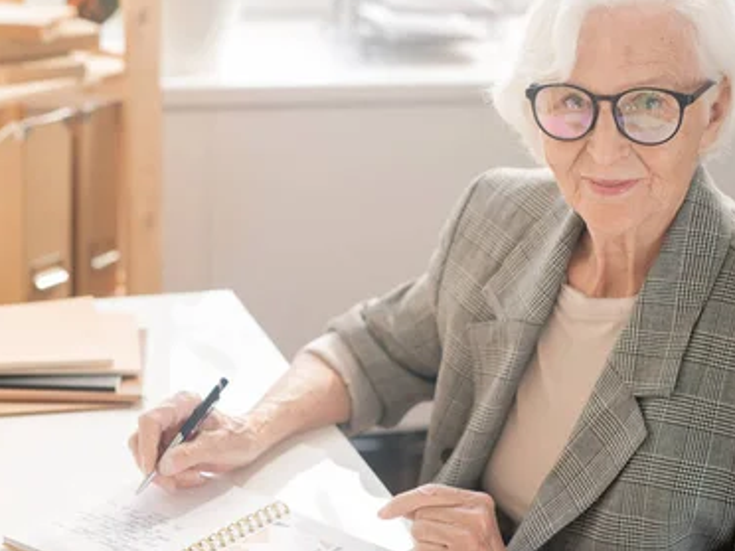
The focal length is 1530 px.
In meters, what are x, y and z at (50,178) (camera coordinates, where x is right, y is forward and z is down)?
(-0.49, 2.38, -0.15)

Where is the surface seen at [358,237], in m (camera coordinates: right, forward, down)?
(-0.02, 2.80, -0.07)

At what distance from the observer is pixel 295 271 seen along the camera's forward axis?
2.80 metres

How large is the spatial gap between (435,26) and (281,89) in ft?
1.25

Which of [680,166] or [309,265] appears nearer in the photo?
[680,166]

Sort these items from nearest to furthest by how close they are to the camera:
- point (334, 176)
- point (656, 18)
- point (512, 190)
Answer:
point (656, 18)
point (512, 190)
point (334, 176)

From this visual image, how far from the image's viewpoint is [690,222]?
4.95 feet

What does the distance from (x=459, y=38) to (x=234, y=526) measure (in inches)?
67.3

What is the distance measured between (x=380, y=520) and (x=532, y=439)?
10.7 inches

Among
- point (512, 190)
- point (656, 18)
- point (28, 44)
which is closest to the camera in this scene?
point (656, 18)

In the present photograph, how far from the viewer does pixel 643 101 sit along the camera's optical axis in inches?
58.4

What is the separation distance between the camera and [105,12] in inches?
102

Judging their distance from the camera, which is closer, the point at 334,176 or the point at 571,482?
the point at 571,482

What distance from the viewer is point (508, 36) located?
3034 mm

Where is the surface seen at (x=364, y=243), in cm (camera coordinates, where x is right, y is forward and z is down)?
(-1, 281, -6)

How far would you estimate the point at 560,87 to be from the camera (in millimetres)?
1513

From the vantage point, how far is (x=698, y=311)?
4.80 feet

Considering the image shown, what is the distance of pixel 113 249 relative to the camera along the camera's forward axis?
2.54 metres

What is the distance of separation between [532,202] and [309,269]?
3.67 ft

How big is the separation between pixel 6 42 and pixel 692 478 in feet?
4.32

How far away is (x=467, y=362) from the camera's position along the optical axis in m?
1.69

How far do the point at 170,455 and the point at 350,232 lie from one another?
4.60 ft

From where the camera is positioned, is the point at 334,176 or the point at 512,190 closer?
the point at 512,190
